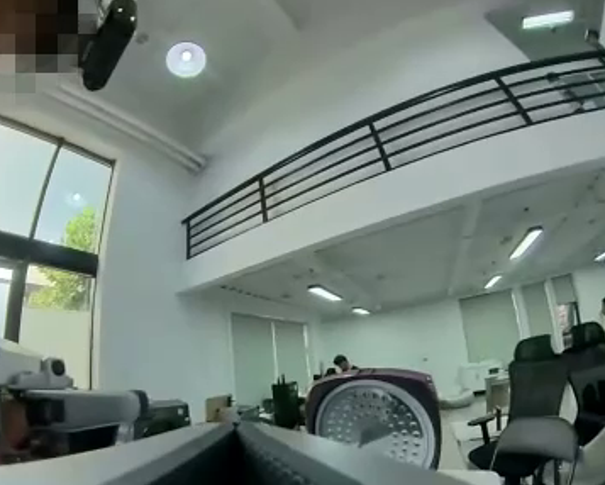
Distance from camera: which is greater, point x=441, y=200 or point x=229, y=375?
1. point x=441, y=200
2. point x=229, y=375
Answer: 2
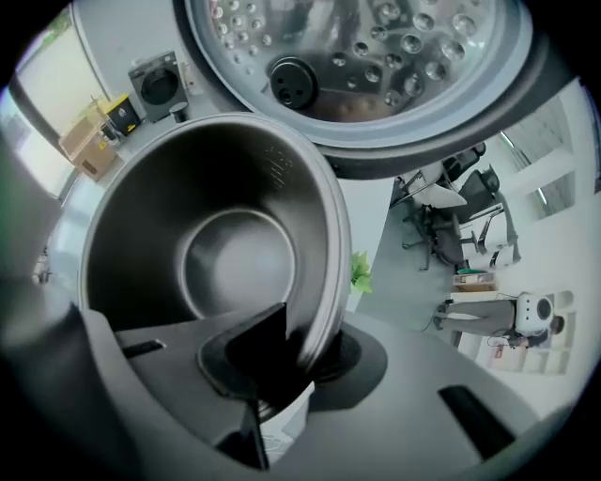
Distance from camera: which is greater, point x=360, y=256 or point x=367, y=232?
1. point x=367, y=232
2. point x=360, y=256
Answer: 1
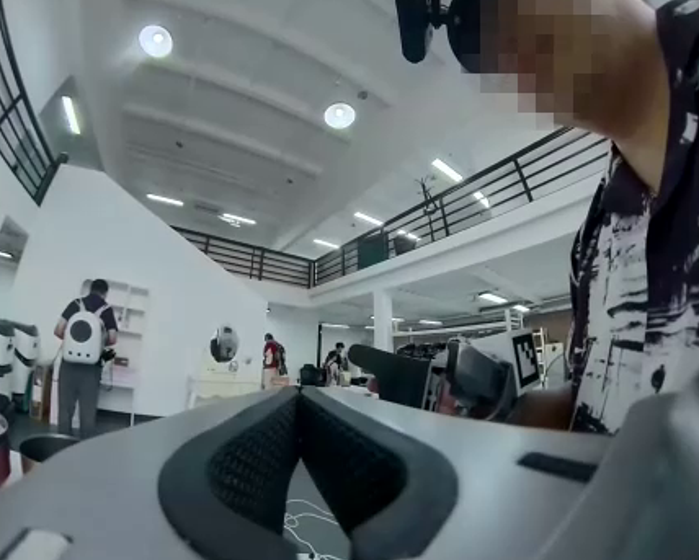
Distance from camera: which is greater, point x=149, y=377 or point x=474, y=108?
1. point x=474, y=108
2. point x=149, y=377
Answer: 1
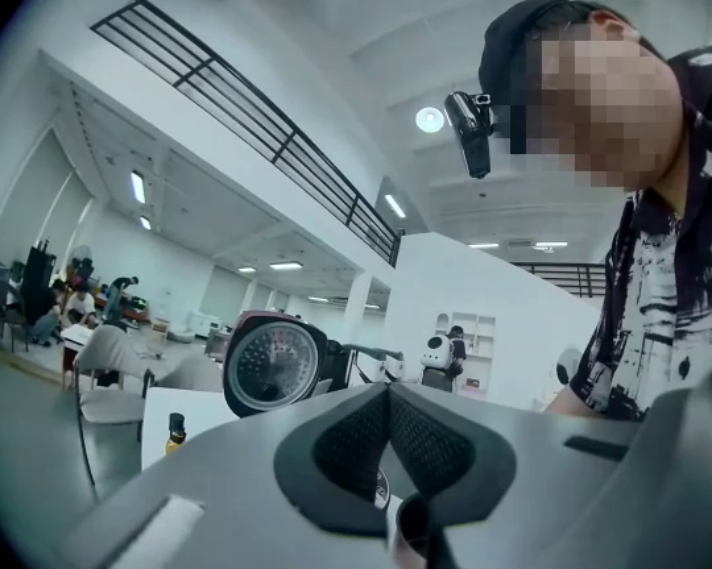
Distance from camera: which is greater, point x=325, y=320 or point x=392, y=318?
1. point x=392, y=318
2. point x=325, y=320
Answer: 2
